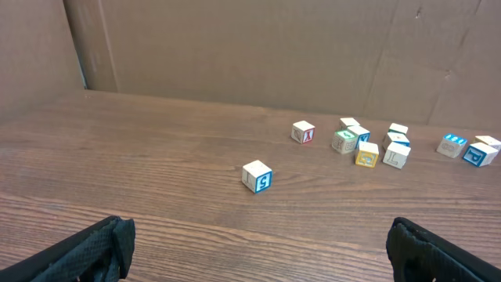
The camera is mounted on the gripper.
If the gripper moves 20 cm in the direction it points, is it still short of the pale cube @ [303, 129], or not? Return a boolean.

True

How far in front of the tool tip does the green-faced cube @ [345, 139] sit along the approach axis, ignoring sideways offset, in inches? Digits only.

12.9

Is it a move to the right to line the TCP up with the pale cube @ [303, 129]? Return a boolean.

True

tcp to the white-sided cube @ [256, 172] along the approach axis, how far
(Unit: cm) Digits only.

22.3

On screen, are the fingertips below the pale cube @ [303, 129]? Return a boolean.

True

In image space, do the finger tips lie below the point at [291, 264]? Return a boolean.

False

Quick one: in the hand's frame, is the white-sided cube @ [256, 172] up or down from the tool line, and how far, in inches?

4.7 down

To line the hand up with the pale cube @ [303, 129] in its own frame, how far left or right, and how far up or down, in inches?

3.7 right; 4.5 down

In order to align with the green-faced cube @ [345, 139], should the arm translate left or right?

right

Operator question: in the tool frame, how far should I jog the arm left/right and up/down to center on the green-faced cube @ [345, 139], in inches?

6.4 right; 4.7 down

